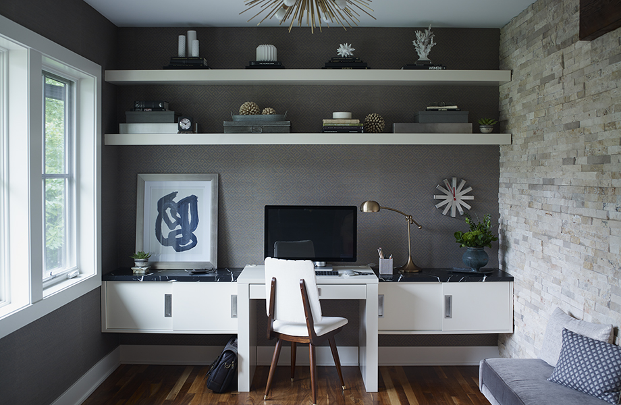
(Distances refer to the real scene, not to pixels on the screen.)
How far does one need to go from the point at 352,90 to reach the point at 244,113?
914mm

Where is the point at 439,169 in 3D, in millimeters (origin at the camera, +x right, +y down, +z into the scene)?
(1058, -269, 3707)

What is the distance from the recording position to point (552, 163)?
2.87m

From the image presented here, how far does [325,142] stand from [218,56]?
1.17m

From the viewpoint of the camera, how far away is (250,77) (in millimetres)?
3416

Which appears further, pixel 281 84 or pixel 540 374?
pixel 281 84

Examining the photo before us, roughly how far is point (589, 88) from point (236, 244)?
105 inches

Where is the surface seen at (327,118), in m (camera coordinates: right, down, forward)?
(0.14, -0.69, 3.71)

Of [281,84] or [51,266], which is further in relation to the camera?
[281,84]

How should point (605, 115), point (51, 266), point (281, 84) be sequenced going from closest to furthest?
1. point (605, 115)
2. point (51, 266)
3. point (281, 84)

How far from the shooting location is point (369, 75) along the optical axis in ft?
11.2

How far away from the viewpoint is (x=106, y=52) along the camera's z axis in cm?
345

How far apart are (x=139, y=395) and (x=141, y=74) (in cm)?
234

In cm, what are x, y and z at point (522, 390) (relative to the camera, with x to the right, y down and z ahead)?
(109, 97, 233)

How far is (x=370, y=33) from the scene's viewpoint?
367 cm

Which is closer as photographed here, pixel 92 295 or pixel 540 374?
pixel 540 374

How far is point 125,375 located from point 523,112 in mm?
3585

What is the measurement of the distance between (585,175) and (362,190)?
163 cm

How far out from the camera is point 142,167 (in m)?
3.72

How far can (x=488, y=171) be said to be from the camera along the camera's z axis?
3.71 metres

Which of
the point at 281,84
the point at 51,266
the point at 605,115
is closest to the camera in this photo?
the point at 605,115

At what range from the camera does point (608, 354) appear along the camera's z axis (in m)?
2.20

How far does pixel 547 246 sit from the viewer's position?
293 cm
